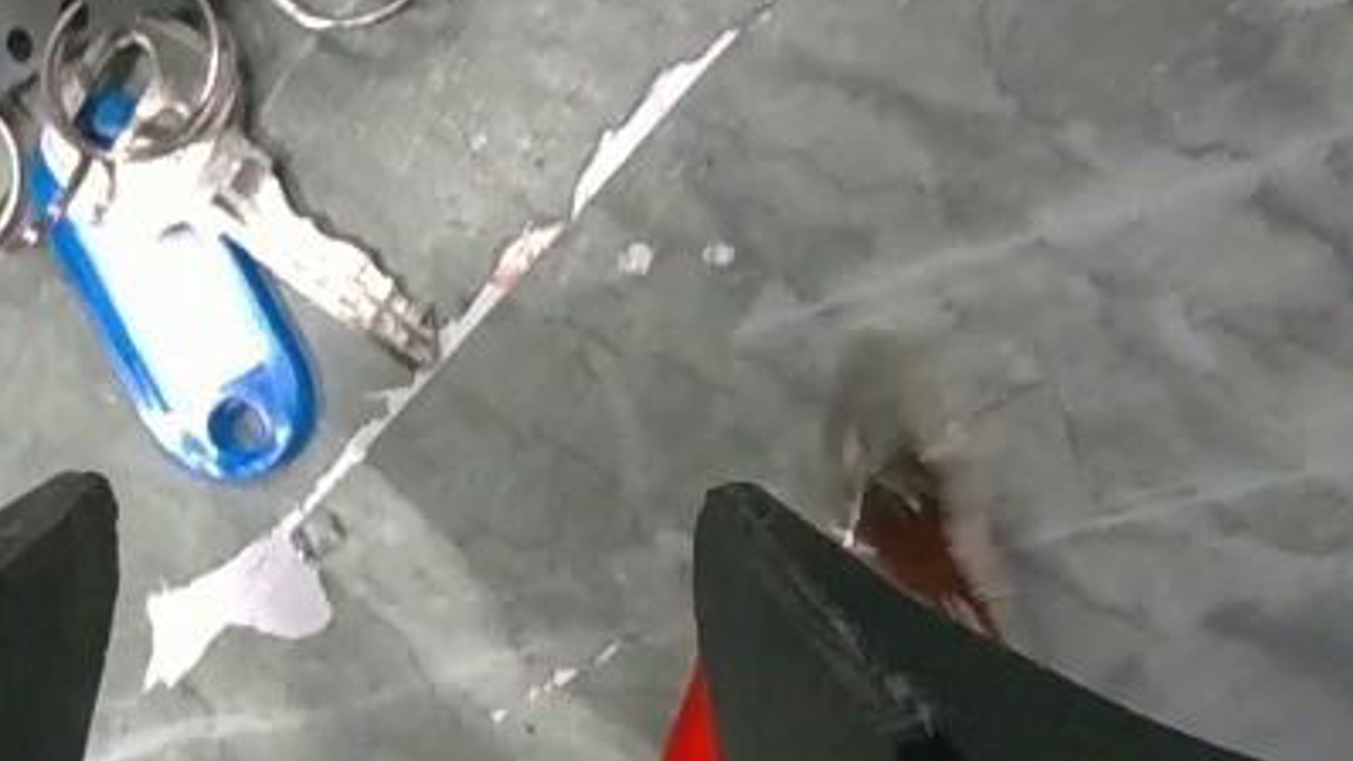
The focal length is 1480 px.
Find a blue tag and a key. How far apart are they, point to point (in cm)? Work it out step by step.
Blue tag: at (168, 287), depth ≈ 17.6 cm
Key: at (209, 191), depth ≈ 17.2 cm
Difference in the image plane ≈ 1.2 cm
Depth difference = 17.6 - 17.2 = 0.4 cm
Straight-line distance = √(difference in the image plane² + depth difference²) = √(1.2² + 0.4²) = 1.3 cm
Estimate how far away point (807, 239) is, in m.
0.14
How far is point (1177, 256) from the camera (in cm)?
13.2
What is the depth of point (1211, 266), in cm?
13.1
